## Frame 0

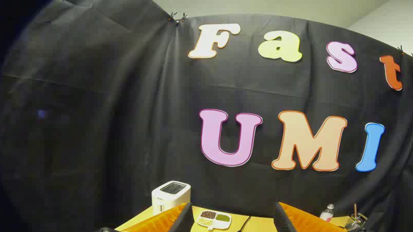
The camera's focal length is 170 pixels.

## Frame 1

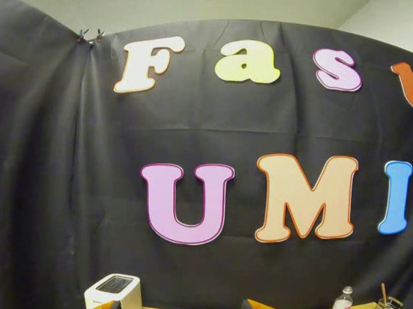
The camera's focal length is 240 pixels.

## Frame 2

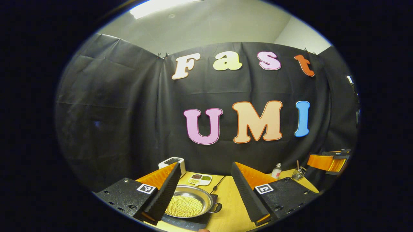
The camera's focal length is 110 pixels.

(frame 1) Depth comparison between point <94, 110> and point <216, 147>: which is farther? point <94, 110>
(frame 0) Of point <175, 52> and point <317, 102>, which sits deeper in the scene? point <175, 52>
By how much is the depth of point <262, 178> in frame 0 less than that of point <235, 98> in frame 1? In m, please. 0.119
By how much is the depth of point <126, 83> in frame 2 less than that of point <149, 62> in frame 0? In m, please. 0.301
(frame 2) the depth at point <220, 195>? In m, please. 0.422
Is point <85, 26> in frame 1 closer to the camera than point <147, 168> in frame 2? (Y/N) N
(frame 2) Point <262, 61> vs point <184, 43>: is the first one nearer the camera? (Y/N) Y
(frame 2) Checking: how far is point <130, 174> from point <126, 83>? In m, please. 0.841
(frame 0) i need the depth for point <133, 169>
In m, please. 0.817
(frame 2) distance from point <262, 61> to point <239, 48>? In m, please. 0.242
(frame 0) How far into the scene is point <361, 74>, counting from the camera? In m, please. 0.575
